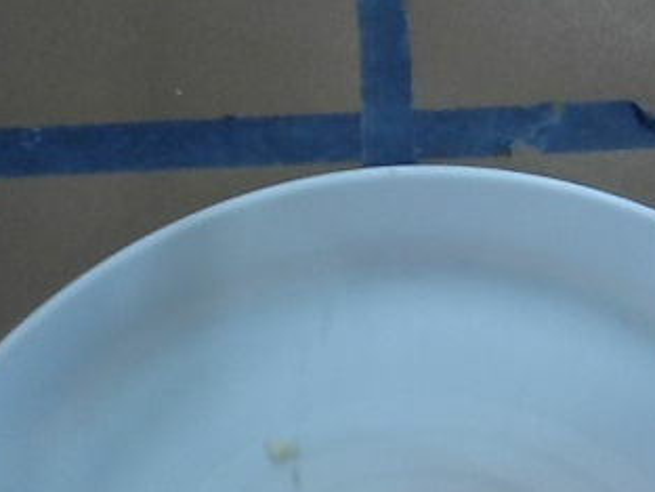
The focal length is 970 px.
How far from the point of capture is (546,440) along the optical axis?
164mm

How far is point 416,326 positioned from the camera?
0.552ft

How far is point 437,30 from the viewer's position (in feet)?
0.611

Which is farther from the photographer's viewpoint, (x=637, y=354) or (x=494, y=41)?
(x=494, y=41)

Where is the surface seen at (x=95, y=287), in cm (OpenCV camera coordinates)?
(-3.8, 0.7, 16.1)

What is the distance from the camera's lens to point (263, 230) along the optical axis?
0.164 metres

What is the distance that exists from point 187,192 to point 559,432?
0.261 ft

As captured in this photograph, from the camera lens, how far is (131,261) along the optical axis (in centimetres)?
16.1

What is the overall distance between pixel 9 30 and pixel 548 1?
106 millimetres

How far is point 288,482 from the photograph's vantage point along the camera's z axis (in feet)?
0.546

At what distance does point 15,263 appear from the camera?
18.2 centimetres

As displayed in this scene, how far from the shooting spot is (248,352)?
168 mm

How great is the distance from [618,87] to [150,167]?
0.295ft

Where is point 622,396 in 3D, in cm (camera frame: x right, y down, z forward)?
(5.0, 2.5, 16.3)

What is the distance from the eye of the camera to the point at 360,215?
0.165 meters

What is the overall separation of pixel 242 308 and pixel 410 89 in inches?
2.10

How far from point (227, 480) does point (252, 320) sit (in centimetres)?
2.7

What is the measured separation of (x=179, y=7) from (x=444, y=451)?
98 millimetres

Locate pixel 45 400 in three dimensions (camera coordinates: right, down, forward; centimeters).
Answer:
(-4.6, 2.5, 16.2)

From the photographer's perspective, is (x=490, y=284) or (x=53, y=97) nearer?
(x=490, y=284)

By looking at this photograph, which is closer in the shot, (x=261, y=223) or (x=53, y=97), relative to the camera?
(x=261, y=223)
